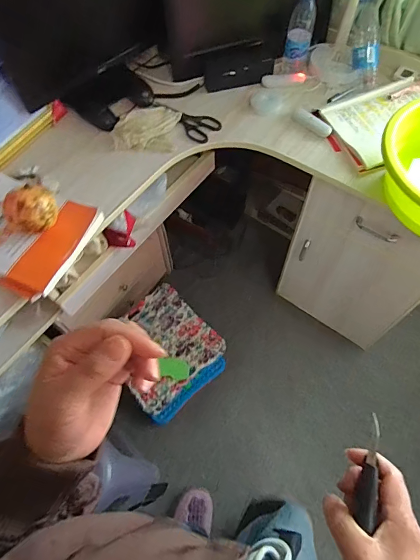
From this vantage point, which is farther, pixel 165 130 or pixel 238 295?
pixel 238 295

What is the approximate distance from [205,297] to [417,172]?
100.0 centimetres

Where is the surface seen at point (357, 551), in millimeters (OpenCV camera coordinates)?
(111, 203, 298)

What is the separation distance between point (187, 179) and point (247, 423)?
0.929 meters

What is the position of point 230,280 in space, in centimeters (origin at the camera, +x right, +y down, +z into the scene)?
(8.8, -0.3, 167.3)

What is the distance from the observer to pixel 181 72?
3.418ft

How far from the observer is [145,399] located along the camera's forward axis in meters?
1.154

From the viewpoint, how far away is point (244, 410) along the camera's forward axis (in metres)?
1.463

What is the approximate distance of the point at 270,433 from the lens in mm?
1432

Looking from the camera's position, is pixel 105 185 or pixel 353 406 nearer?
pixel 105 185

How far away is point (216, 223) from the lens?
1656 mm

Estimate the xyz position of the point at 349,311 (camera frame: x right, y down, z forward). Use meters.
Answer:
(0.503, 0.108, 1.384)

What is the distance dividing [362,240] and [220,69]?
0.614 meters

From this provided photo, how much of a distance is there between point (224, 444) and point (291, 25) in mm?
1338

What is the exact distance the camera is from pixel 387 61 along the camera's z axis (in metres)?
1.046

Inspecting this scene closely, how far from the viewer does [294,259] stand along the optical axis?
128.1 cm

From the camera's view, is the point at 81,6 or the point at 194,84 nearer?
the point at 81,6

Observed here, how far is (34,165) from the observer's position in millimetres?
918

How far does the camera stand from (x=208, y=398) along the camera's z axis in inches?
56.87

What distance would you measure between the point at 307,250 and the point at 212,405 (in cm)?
68.2

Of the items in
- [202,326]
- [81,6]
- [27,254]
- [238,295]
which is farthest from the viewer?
[238,295]

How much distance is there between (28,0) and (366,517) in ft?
3.474

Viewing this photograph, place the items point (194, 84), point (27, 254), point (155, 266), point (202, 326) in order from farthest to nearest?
point (155, 266) > point (202, 326) > point (194, 84) > point (27, 254)
